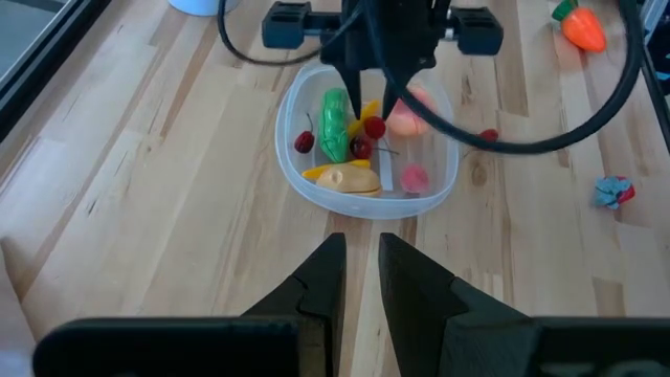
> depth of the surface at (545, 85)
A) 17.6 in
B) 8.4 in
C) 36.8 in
A
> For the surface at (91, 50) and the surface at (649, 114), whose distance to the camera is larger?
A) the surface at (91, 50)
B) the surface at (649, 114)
B
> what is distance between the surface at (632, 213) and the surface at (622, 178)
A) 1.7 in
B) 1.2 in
A
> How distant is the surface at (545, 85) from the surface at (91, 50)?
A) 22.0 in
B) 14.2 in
A
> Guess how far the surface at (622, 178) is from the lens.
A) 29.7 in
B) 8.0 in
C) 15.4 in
C
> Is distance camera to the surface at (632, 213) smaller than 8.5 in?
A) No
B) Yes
A
